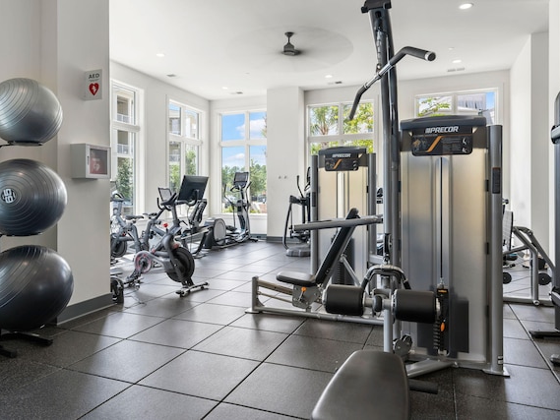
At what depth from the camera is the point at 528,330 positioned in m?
3.45

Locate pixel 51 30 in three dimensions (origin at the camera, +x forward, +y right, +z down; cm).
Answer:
(350, -200, -156)

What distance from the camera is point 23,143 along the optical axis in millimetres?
2878

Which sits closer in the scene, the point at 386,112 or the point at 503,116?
the point at 386,112

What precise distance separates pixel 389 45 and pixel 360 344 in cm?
210

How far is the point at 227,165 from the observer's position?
36.8 feet

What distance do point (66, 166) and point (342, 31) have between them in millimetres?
4761

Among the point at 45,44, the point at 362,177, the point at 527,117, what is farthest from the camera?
the point at 527,117

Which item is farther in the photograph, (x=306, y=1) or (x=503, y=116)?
(x=503, y=116)

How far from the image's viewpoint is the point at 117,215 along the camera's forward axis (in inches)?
261

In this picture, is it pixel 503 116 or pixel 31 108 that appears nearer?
pixel 31 108

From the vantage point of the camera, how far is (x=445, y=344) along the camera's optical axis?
8.63ft

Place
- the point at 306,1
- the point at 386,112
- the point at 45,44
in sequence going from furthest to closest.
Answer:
the point at 306,1, the point at 45,44, the point at 386,112

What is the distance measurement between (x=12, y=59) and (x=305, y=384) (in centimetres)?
341

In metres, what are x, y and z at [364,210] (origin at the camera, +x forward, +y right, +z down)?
(4.31, 0.88, 0.00)

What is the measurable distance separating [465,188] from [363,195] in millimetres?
1785

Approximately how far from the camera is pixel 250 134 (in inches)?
432

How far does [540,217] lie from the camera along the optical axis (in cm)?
660

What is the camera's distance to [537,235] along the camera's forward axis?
21.6 ft

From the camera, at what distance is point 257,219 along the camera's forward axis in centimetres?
1077

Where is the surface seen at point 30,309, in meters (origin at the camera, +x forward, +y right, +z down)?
(2.68, -1.67, 0.67)

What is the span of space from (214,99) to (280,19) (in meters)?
5.34

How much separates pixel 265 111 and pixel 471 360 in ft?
29.9
